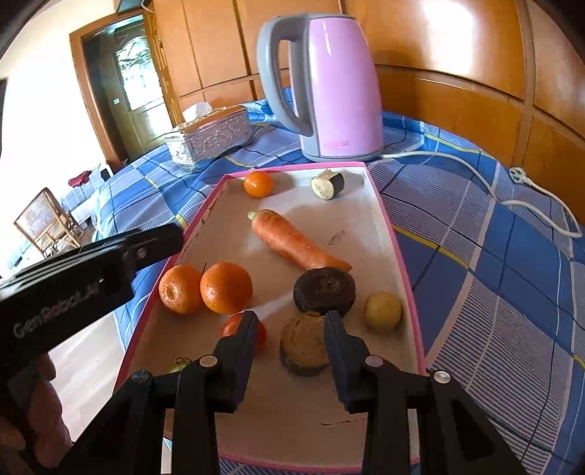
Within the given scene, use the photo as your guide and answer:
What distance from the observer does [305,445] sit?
92 mm

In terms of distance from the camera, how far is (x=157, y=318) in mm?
156

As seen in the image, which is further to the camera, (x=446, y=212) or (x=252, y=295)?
(x=446, y=212)

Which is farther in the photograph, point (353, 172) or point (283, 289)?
point (353, 172)

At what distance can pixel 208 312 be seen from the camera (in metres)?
0.170

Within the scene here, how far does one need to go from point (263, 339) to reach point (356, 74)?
0.330m

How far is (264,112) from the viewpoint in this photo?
2.150ft

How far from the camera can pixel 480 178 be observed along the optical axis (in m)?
0.282

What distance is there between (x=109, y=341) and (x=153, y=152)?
32.84 inches

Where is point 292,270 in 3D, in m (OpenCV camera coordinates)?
(0.000, 0.028, 0.195)

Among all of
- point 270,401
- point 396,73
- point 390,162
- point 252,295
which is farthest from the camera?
point 396,73

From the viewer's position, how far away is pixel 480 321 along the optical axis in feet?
0.429

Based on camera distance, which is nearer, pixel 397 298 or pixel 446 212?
pixel 397 298

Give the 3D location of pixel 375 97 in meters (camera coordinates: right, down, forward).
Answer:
(0.121, -0.208, 0.283)

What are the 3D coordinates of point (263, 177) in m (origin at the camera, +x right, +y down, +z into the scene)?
(-0.035, -0.074, 0.280)

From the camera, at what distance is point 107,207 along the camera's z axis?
16.75 inches

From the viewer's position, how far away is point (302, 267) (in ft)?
0.636

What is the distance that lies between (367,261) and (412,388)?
0.135 meters

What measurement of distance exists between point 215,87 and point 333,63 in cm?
76.3

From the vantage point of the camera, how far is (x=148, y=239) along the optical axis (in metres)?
0.099

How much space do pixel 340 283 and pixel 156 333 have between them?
147 millimetres

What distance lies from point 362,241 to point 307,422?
0.518 ft

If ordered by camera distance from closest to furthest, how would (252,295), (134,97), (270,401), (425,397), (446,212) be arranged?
(425,397), (270,401), (252,295), (446,212), (134,97)
